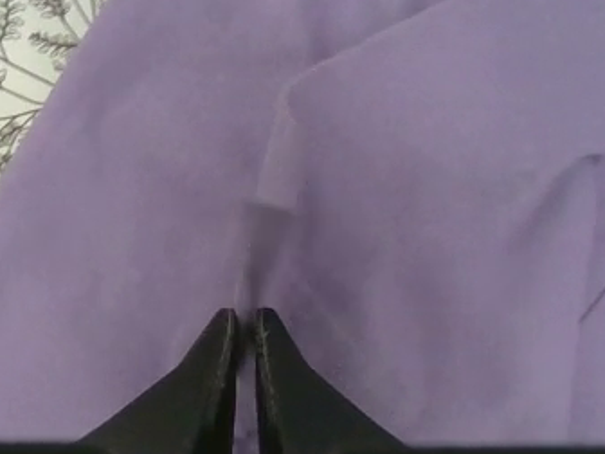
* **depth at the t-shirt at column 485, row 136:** 0.190 m.
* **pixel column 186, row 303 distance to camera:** 0.196 m.
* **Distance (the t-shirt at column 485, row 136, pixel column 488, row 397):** 0.069 m.
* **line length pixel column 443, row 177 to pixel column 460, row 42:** 0.037 m.
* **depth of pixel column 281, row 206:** 0.195 m.
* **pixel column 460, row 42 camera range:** 0.193 m.
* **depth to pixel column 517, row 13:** 0.194 m.
